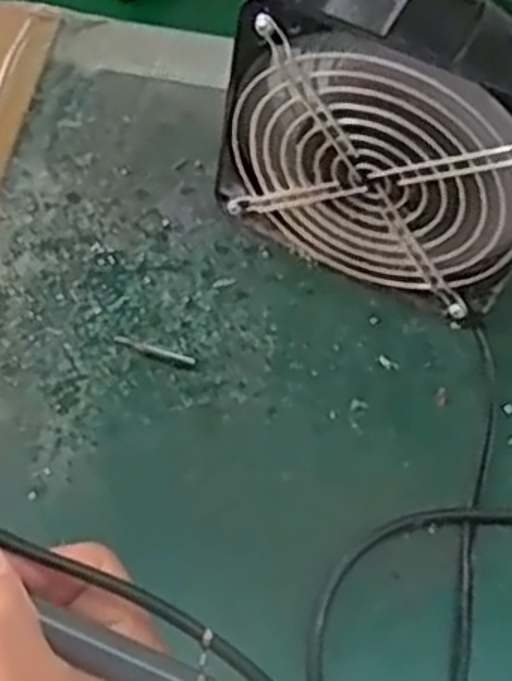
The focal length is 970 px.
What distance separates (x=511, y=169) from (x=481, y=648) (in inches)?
7.75

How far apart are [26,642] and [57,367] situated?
0.657 feet

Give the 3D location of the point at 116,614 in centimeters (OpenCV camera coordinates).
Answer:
(-4.7, 9.0, 32.1)

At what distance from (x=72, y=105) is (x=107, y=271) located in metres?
0.116

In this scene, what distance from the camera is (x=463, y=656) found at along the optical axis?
415 mm

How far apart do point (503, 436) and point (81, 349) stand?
20.4cm

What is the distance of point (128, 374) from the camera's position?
0.463m

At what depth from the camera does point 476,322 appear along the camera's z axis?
1.622ft

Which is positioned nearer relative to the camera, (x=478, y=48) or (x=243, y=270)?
(x=478, y=48)

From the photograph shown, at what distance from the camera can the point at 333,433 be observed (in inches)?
18.19

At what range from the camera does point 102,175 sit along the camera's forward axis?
1.707ft

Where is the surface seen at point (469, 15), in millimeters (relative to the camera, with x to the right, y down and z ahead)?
(85, -131, 392)

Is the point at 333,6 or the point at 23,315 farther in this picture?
the point at 23,315

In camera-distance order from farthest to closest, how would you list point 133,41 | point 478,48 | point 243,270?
point 133,41, point 243,270, point 478,48

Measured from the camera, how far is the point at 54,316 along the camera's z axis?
1.554ft

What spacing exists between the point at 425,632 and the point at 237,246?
0.209m

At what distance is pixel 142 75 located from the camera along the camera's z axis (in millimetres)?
559

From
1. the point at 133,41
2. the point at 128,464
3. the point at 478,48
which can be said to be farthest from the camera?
the point at 133,41

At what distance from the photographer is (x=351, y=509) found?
441 mm

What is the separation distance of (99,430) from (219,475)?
0.059 meters

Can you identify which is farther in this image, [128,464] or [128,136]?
[128,136]

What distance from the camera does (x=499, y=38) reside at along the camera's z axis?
1.291ft

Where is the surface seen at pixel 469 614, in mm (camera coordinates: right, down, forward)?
(89, 115, 424)
